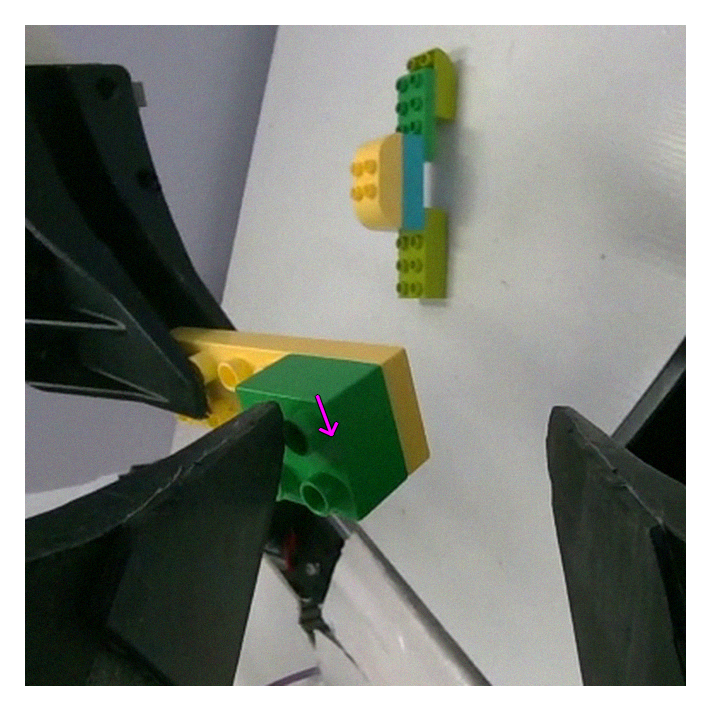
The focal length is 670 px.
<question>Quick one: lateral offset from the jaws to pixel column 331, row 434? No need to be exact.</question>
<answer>18 millimeters to the left</answer>
